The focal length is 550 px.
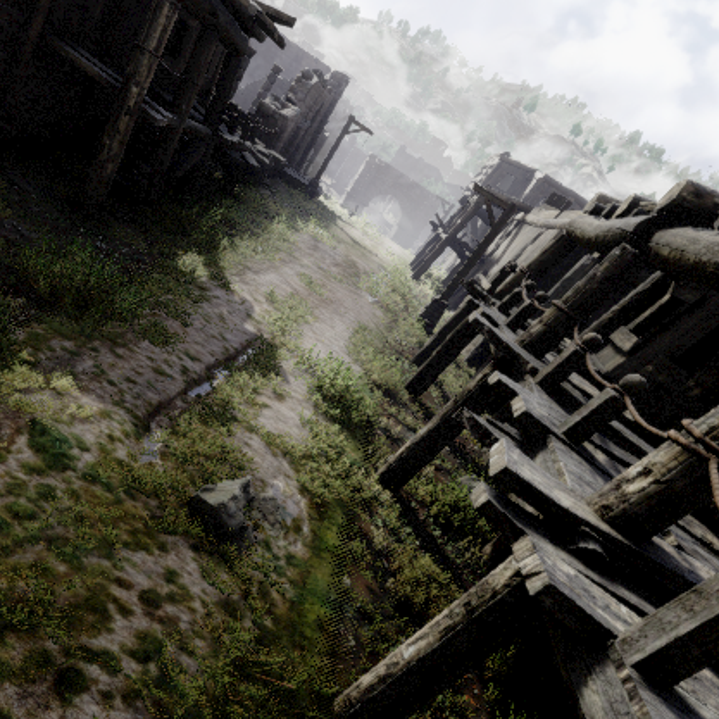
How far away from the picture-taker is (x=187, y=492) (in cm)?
553

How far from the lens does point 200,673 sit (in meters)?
3.94

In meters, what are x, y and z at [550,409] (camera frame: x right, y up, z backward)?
(1.90, -0.53, -5.90)

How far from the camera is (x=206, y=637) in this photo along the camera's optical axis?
13.9 feet

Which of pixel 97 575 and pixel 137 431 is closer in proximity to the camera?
pixel 97 575

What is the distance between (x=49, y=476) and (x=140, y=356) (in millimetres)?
2818

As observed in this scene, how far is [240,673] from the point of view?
13.7 ft

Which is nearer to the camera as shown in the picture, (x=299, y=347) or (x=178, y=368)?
(x=178, y=368)

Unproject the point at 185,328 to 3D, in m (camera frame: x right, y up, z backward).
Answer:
(-2.83, 0.49, -8.63)

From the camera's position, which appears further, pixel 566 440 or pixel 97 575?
pixel 566 440

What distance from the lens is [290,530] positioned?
6.09 metres

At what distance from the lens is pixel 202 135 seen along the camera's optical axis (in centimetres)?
1373

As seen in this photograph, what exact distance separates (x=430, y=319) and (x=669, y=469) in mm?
15637

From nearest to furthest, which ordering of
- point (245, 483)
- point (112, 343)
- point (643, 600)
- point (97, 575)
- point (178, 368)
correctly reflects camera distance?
point (643, 600) → point (97, 575) → point (245, 483) → point (112, 343) → point (178, 368)

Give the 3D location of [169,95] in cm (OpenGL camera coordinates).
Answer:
(-545, 746, -1551)

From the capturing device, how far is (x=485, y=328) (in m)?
7.56

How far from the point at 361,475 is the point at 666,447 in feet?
16.5

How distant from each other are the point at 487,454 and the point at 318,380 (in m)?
4.80

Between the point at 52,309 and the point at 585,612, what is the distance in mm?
7017

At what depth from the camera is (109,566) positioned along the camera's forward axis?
421cm

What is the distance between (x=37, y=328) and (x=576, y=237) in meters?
9.22

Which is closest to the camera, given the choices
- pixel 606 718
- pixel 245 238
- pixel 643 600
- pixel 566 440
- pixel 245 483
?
pixel 606 718

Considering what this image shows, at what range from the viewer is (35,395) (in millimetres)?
5270
